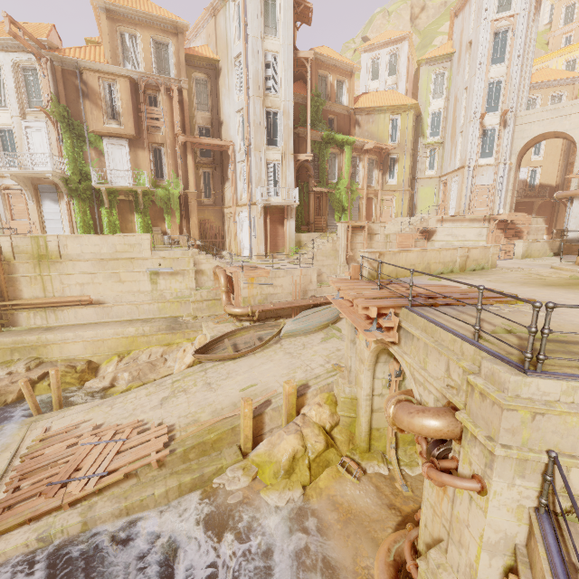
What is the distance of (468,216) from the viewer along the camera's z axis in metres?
26.3

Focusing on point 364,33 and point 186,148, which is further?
point 364,33

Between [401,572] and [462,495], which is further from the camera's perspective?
[401,572]

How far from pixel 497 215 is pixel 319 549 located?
2785 cm

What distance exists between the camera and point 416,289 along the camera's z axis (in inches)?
358

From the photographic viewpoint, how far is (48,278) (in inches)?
707

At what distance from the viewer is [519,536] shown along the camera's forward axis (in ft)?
13.8

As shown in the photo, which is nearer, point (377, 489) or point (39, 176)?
point (377, 489)

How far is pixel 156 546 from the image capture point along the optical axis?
8789 mm

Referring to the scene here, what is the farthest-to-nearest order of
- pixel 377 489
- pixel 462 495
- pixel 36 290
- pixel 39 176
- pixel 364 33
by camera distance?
pixel 364 33, pixel 39 176, pixel 36 290, pixel 377 489, pixel 462 495

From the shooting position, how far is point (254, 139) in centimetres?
2234

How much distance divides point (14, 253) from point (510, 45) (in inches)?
1589

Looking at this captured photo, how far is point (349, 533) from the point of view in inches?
327

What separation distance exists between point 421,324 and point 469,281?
19.5 ft

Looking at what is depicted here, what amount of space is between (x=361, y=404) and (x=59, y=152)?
2537cm

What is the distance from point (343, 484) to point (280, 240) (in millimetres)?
18729

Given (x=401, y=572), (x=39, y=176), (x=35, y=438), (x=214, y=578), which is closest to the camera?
(x=401, y=572)

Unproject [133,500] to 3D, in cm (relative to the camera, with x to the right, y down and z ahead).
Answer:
(-489, 661, 906)

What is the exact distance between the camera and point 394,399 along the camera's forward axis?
19.1 ft

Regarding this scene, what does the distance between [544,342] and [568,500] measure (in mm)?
2227

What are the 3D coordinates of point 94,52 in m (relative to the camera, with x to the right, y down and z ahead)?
(-13.97, -16.96, 20.75)

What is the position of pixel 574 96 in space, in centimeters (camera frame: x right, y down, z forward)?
(3043, -2059, 3086)

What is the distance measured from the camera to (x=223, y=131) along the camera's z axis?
26.0 meters
